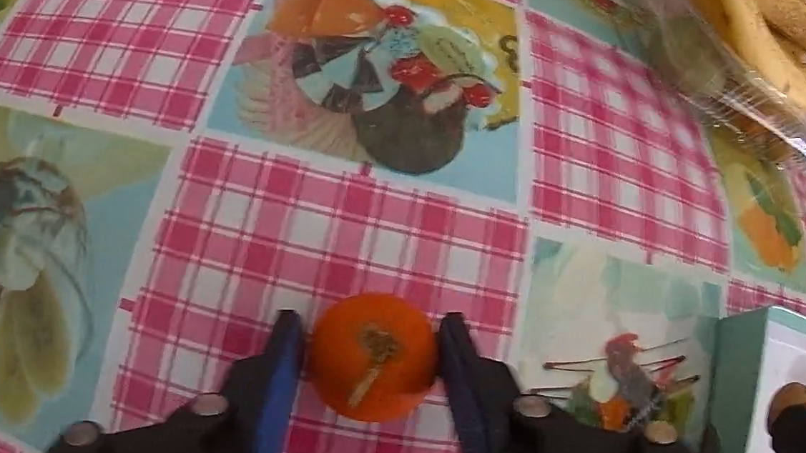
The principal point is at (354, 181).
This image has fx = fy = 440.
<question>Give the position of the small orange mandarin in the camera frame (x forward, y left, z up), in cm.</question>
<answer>[9.8, -0.2, -3.7]</answer>
